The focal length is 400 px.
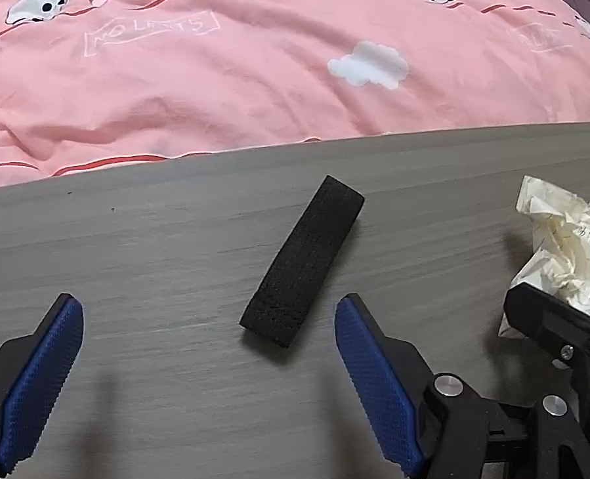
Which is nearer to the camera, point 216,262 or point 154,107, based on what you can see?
point 216,262

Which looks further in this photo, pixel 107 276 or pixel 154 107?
pixel 154 107

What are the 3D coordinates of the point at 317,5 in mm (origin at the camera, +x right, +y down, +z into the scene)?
(36, -257, 397)

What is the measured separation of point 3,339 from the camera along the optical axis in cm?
13.0

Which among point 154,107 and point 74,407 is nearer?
point 74,407

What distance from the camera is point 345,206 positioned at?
166mm

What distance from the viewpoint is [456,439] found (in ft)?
0.224

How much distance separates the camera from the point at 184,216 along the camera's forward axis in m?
0.172

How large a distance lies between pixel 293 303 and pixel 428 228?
8.7cm

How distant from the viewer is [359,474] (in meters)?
0.132

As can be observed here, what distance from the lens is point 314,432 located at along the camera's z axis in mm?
138

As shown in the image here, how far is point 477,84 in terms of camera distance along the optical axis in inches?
14.63

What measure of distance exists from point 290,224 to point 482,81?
0.328 m

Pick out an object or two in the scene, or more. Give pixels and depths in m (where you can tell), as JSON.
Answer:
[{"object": "pink quilt", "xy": [194, 20], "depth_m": 0.372}, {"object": "black fabric band", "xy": [302, 260]}]

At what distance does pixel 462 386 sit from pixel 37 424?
9.6 cm

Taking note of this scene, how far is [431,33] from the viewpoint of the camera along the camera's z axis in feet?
1.344

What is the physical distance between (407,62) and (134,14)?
29.9 centimetres

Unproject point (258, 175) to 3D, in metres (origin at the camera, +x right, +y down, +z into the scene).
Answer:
(-0.017, -0.030, 0.189)
